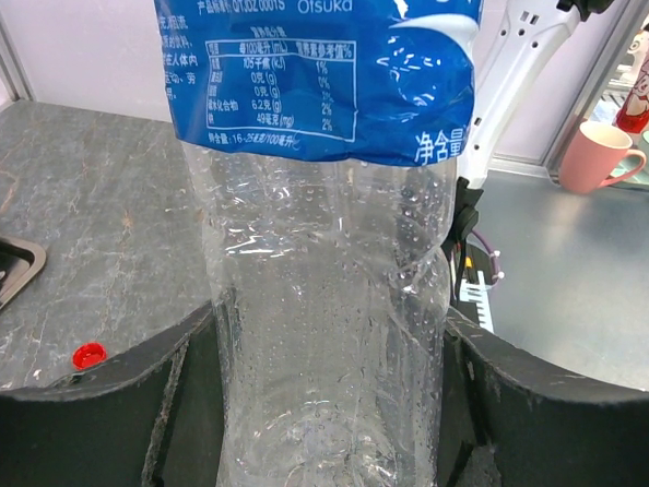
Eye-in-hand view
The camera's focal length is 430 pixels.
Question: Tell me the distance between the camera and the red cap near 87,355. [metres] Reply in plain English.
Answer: Roughly 0.447 m.

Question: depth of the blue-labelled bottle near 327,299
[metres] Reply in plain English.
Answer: Somewhere near 0.100 m.

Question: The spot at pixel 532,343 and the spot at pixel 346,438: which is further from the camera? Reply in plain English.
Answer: The spot at pixel 532,343 is the more distant one.

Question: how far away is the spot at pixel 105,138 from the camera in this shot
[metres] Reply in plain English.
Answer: It's roughly 0.733 m from the lens.

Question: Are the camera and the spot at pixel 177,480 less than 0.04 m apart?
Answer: nope

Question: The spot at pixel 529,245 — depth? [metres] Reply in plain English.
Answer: It's about 0.634 m away.

